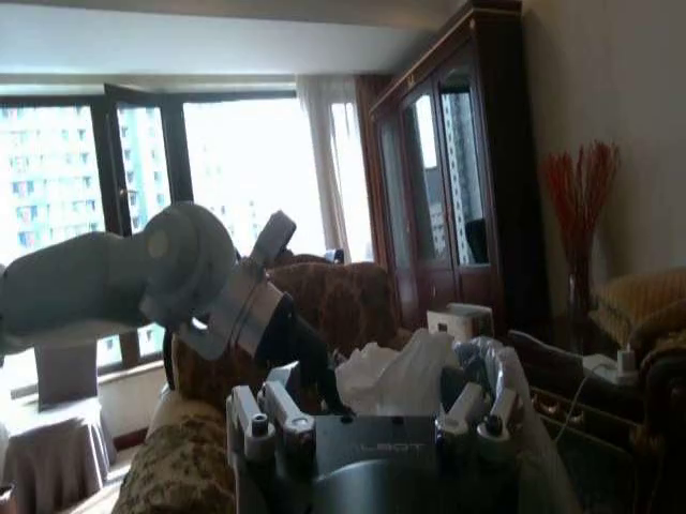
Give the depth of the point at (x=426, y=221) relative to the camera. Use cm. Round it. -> 296 cm
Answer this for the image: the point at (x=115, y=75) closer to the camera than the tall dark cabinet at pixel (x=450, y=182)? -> no
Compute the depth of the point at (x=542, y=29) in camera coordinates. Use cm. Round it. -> 221 cm
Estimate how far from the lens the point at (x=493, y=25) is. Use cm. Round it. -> 221 cm
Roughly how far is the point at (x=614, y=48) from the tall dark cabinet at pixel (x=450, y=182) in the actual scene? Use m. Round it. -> 1.09 m
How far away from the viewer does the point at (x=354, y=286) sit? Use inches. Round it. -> 59 in
